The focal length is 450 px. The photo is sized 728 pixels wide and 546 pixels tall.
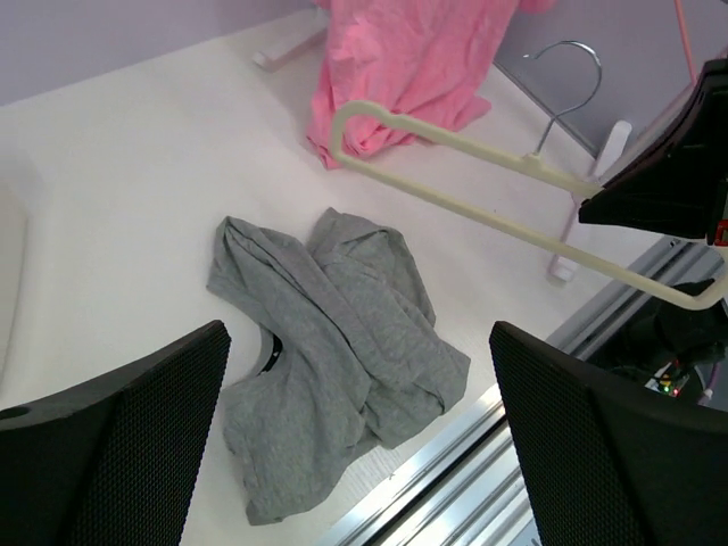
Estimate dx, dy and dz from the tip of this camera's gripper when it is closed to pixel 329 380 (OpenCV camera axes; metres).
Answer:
(-0.034, 0.081, 0.283)

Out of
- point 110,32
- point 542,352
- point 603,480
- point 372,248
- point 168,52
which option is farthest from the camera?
point 168,52

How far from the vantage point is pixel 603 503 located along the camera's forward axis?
0.263ft

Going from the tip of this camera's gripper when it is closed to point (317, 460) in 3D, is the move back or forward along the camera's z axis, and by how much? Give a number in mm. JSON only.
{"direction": "forward", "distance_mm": 269}

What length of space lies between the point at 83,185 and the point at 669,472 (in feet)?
2.225

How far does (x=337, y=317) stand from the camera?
47.8 centimetres

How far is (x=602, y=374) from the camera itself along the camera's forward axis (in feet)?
0.323

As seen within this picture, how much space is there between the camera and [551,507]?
103 millimetres

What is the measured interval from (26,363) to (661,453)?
584 millimetres

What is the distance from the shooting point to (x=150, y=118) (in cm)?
64.4

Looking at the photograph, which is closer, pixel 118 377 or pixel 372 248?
pixel 118 377

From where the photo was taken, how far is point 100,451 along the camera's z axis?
3.02 inches

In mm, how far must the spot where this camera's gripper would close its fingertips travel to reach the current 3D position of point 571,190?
251

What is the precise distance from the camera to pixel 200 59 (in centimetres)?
71.0

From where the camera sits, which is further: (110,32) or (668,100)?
(668,100)

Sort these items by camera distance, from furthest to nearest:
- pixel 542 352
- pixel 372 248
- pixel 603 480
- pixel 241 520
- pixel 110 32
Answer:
pixel 110 32
pixel 372 248
pixel 241 520
pixel 542 352
pixel 603 480

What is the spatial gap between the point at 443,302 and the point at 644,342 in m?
0.258

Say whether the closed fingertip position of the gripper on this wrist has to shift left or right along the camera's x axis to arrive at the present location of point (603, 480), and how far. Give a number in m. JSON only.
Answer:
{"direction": "right", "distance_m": 0.045}

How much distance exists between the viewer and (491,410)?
53.9 cm

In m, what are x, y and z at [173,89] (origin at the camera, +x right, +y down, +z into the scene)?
(-0.295, -0.288, 0.674)

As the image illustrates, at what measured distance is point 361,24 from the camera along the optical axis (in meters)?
0.546

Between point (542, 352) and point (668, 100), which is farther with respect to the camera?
point (668, 100)

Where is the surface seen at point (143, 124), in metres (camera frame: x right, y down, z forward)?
(-0.321, -0.221, 0.637)

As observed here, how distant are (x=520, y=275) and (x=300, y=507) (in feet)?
1.367

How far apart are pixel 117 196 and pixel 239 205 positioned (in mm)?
157

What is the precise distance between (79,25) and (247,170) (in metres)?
0.292

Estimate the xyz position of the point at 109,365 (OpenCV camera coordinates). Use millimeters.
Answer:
(-284, 98, 488)
